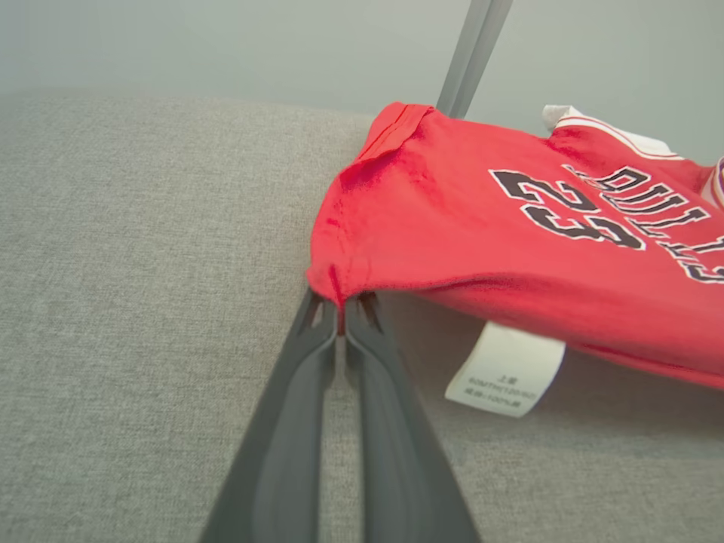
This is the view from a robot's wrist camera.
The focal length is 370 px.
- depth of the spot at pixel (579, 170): 0.34 m
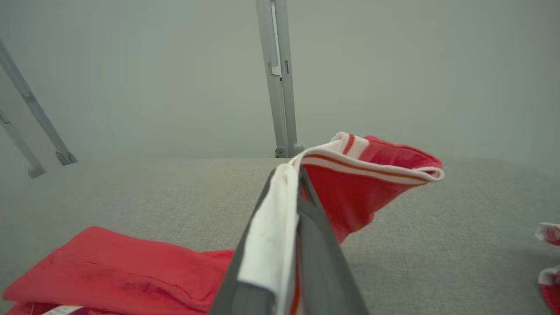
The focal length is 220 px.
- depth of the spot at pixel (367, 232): 0.24 m
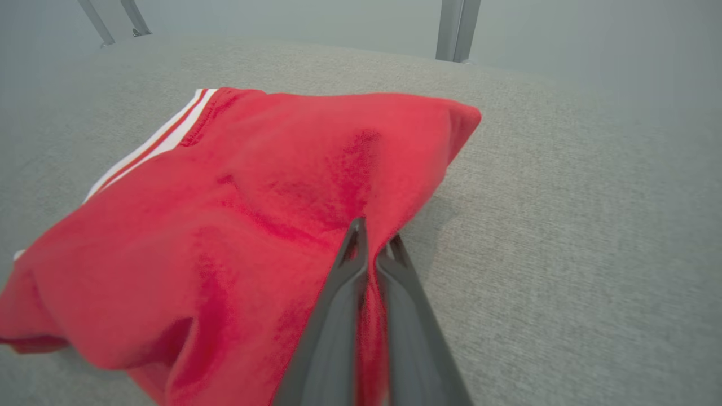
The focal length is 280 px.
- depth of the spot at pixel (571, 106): 0.25 m
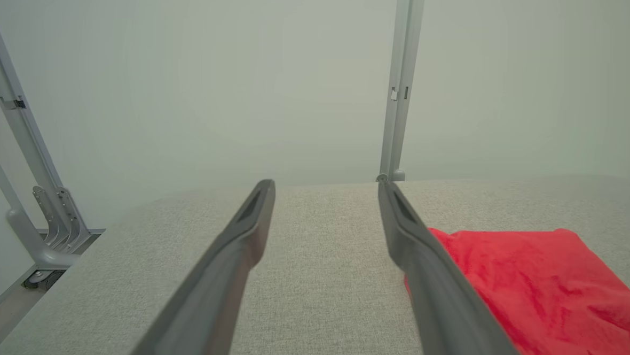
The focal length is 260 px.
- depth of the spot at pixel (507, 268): 0.26 m
